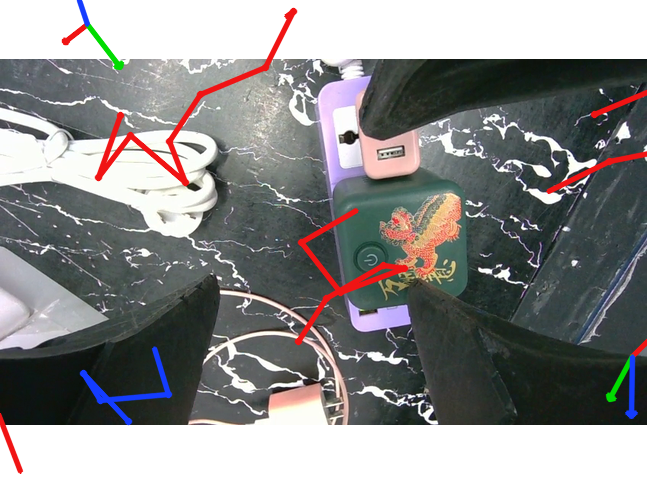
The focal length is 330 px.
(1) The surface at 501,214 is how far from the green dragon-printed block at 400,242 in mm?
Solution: 138 millimeters
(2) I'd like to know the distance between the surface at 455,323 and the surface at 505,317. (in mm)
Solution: 200 millimeters
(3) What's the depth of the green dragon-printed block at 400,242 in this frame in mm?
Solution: 143 millimeters
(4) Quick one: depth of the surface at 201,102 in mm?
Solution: 209 millimeters
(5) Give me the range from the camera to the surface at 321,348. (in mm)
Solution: 262 millimeters
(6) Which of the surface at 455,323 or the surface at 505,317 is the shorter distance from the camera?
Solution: the surface at 455,323
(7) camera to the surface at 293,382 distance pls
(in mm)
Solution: 271 millimeters
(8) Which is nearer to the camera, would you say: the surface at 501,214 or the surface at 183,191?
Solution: the surface at 183,191
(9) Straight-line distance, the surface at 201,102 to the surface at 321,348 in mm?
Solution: 197 millimeters
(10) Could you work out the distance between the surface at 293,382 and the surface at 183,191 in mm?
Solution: 174 millimeters
